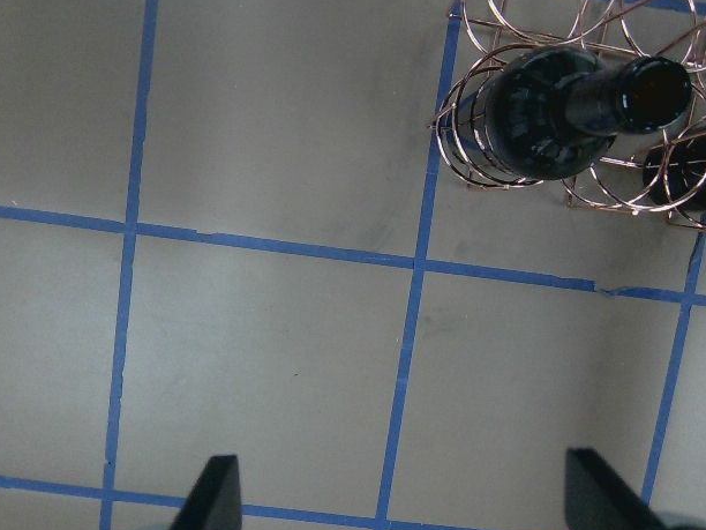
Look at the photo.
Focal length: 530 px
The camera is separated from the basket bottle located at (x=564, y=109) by 249 mm.
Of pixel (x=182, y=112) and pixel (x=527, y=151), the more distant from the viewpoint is pixel (x=182, y=112).
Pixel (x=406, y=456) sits 475 mm from the camera.
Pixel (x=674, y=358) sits 466 mm from the camera.
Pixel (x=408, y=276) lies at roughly 455 mm from the camera.
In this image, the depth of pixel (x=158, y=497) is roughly 477 mm.
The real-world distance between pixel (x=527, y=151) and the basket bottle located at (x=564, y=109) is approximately 35 mm.
